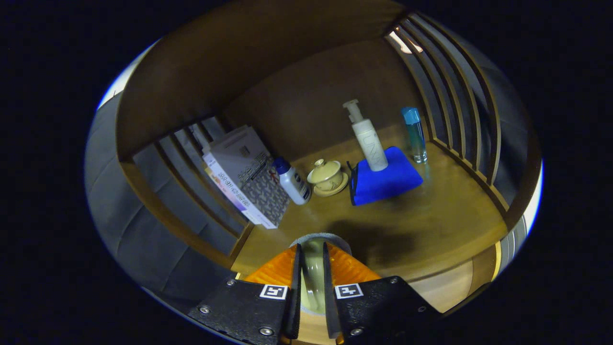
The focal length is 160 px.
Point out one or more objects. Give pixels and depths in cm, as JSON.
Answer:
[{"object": "white pump bottle", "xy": [368, 139], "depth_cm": 29.6}, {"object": "saucer", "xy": [337, 189], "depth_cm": 33.9}, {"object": "wooden countertop", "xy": [431, 225], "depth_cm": 17.3}, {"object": "blue cap", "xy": [411, 116], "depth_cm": 23.4}, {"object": "folded blue cloth", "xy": [385, 179], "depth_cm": 28.2}]

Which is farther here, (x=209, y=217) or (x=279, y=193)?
(x=279, y=193)

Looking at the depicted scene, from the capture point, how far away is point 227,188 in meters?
0.29

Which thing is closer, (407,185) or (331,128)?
(407,185)

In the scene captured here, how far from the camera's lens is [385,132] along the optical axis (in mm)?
357

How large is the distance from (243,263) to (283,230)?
0.13 meters

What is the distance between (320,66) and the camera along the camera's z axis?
0.908 feet

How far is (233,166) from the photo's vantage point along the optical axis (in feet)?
0.94

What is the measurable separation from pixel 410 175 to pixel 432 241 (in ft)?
0.50

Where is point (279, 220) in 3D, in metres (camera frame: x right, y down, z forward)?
(-0.075, 0.112, 0.353)

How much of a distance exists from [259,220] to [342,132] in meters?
0.32

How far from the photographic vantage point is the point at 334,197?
346mm

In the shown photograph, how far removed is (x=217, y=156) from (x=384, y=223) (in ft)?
1.07

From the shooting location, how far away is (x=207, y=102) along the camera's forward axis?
0.27 meters

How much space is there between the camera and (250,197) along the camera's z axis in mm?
300

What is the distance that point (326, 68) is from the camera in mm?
278

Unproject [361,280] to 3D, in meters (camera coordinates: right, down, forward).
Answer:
(0.032, 0.073, 0.075)
